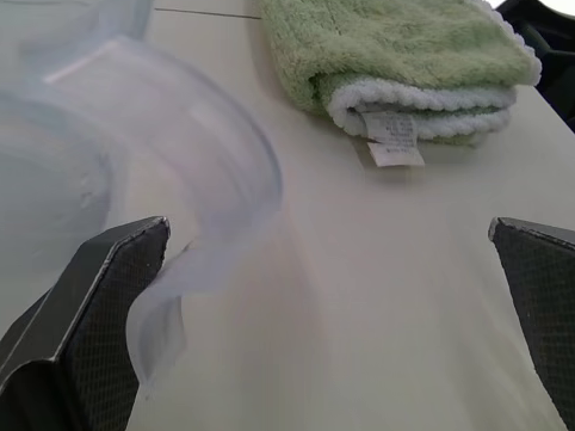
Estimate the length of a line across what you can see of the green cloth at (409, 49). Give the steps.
Real size ≈ 13.8 cm
Endpoints: (260, 19), (539, 76)
Apparent size = √((539 - 260)² + (76 - 19)²) = 285 px
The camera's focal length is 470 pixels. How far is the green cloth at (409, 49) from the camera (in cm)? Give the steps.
Depth = focal length · real size / apparent size = 470 · 13.8 / 285 = 22.8 cm
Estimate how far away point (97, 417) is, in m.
0.06
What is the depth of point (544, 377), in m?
0.08
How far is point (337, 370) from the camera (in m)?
0.14
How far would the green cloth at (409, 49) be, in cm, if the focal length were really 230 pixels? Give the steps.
Depth = focal length · real size / apparent size = 230 · 13.8 / 285 = 11.1 cm
